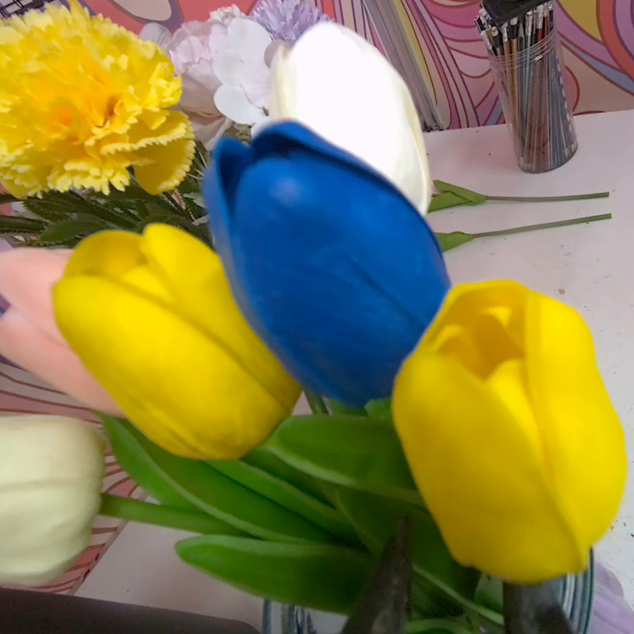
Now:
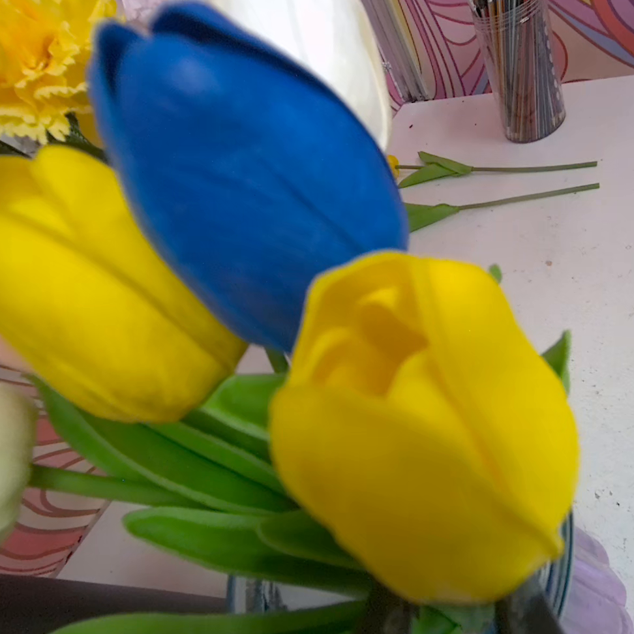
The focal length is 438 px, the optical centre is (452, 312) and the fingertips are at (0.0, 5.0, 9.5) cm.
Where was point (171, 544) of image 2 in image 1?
[217, 570]
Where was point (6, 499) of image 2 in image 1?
[82, 526]
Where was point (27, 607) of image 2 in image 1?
[59, 625]
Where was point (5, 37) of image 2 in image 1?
[79, 101]
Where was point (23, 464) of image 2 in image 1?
[96, 494]
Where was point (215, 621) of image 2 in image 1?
out of view
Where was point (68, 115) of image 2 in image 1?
[129, 168]
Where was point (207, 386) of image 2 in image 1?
[270, 427]
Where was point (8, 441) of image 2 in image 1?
[86, 474]
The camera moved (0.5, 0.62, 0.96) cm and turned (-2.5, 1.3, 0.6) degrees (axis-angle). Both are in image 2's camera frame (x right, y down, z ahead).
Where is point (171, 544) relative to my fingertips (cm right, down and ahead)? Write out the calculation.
In image 1: (217, 570)
Lens distortion: small
Without the rotation = (217, 570) rotated by (2.5, -1.3, -0.6) degrees = (213, 550)
Parallax in x = 213 − 171 = 42 px
Pixels from centre = 213 − 452 = -239 px
Depth = (focal length × move right − pixels from centre × move ahead) / parallax = (438 × 0.5 − (-239) × 0.96) / 42 = (219 − (-229.44)) / 42 = 448.44 / 42 = 10.7 cm
Right of the camera ≈ -6.9 cm
Down from the camera ≈ 5.3 cm
From the fingertips = (right, down, depth) − fingertips = (-6.9, 5.3, 10.7) − (0.0, 5.0, 9.5) = (-6.9, 0.3, 1.2) cm
Between the fingers? no
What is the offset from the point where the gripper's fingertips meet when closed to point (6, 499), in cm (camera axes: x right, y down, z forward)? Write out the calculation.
In image 1: (82, 526)
Lens distortion: small
Without the rotation = (82, 526) rotated by (2.5, -1.3, -0.6) degrees = (75, 511)
Parallax in x = 75 − 6 = 69 px
Pixels from centre = 75 − 452 = -377 px
Depth = (focal length × move right − pixels from centre × move ahead) / parallax = (438 × 0.5 − (-377) × 0.96) / 69 = (219 − (-361.92)) / 69 = 580.92 / 69 = 8.4 cm
Right of the camera ≈ -8.6 cm
Down from the camera ≈ 3.4 cm
From the fingertips = (right, down, depth) − fingertips = (-8.6, 3.4, 8.4) − (0.0, 5.0, 9.5) = (-8.6, -1.6, -1.1) cm
Between the fingers? no
